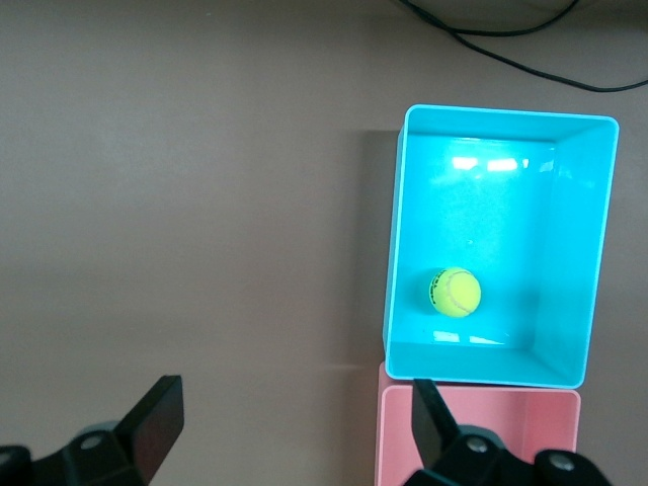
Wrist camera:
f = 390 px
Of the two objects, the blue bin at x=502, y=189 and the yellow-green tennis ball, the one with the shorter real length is the yellow-green tennis ball.
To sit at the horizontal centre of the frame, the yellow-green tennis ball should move left.
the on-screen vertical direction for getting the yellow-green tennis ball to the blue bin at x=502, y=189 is up
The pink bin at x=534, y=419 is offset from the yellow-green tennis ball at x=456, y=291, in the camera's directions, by 0.138 metres right, 0.196 metres down and 0.070 metres forward.
